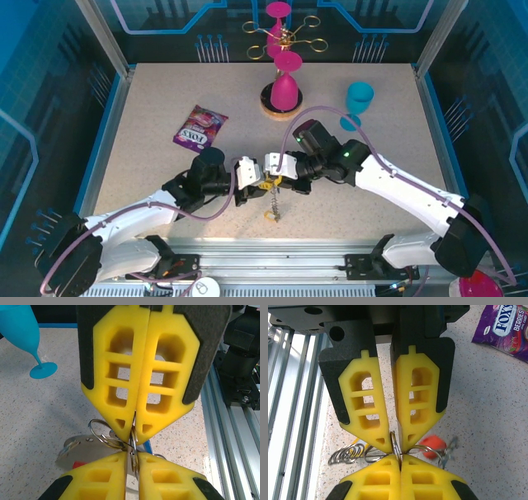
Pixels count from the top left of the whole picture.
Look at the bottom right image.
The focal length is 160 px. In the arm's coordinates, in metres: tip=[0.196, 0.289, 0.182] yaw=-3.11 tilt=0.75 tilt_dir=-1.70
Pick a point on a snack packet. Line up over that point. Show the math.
Snack packet: at (505, 327)
Where the gripper would land: (385, 454)
Offset right in the picture ≈ 0.240 m
Offset up in the picture ≈ 0.243 m
Picture right, in the arm's axes = (cos(yaw), sin(yaw)) = (cos(-3.11), sin(-3.11)) = (-1.000, -0.032)
Picture up, in the arm's axes = (-sin(yaw), cos(yaw)) = (0.032, -1.000)
Move = offset right × picture right + offset up × picture up = 0.240 × (-1.000, -0.032) + 0.243 × (0.032, -1.000) = (-0.232, -0.251) m
New position = tip + move = (0.196, 0.289) + (-0.232, -0.251) = (-0.036, 0.038) m
Length of the move = √((-0.232)² + (-0.251)²) = 0.342 m
Lined up before the move (within 0.02 m)? 0.342 ≥ 0.02, so no
